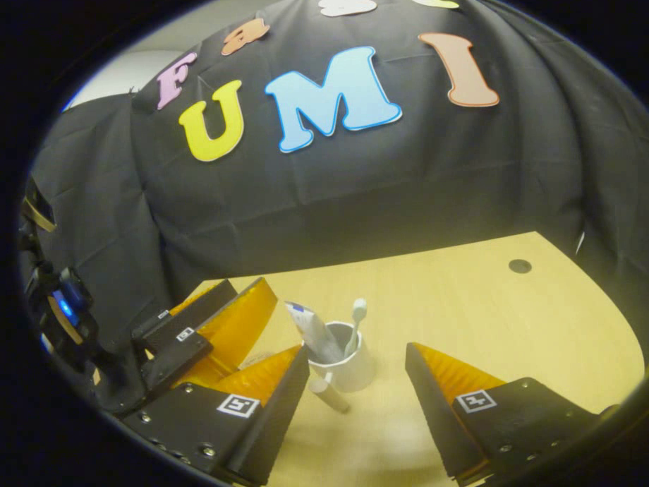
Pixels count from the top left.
Operator: Checking: how far is the spot at x=336, y=359 from my camera right now?
(A) 0.233 meters
(B) 0.596 meters
(C) 0.146 meters
(D) 0.373 meters
Robot: (A) 0.233 meters
Operator: Which is closer to the camera if you compare the spot at x=233, y=389 and the spot at x=368, y=291?
(A) the spot at x=368, y=291
(B) the spot at x=233, y=389
Robot: (B) the spot at x=233, y=389
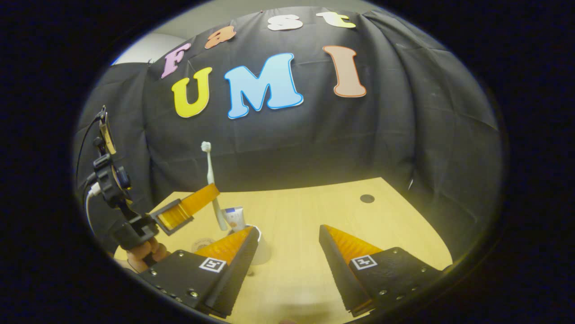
Operator: Checking: how far is the spot at x=383, y=104 from my camera right now?
(A) 0.502 meters
(B) 0.358 meters
(C) 0.182 meters
(D) 0.255 meters
Robot: (A) 0.502 meters
Operator: Which is closer to the camera if you compare the spot at x=404, y=167 and the spot at x=336, y=70?
(A) the spot at x=336, y=70
(B) the spot at x=404, y=167
Robot: (A) the spot at x=336, y=70
